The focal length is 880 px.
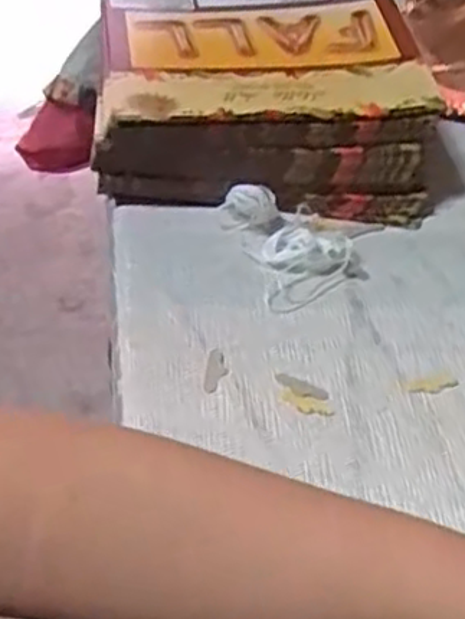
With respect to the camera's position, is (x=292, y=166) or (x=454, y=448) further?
(x=292, y=166)

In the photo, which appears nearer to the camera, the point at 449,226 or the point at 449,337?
the point at 449,337

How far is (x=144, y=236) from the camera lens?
21.12 inches

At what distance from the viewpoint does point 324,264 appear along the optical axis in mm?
521

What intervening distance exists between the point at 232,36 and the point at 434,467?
0.991ft

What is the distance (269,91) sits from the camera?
533mm

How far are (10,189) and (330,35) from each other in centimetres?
134.3

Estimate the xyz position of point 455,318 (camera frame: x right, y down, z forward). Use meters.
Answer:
(0.125, 0.006, 0.505)

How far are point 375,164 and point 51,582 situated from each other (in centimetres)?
33.4

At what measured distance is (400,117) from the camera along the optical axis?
528 mm

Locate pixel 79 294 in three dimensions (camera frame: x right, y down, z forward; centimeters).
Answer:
(-27.6, -2.7, 157.9)

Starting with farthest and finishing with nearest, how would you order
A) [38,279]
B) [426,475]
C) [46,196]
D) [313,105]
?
[46,196]
[38,279]
[313,105]
[426,475]

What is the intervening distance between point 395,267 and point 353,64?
13.1 cm

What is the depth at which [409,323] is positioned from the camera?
505 mm

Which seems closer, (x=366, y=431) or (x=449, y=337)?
(x=366, y=431)

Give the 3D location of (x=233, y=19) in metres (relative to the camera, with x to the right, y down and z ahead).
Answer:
(0.000, -0.192, 0.594)

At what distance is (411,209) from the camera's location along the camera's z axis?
561mm

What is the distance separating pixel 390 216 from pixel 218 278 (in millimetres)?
125

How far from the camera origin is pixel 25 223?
172.1 centimetres

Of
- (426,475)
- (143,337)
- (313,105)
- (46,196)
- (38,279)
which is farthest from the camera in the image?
(46,196)

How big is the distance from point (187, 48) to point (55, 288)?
1.099 metres

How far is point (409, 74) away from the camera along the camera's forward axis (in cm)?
55.0

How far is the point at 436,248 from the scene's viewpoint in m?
0.545
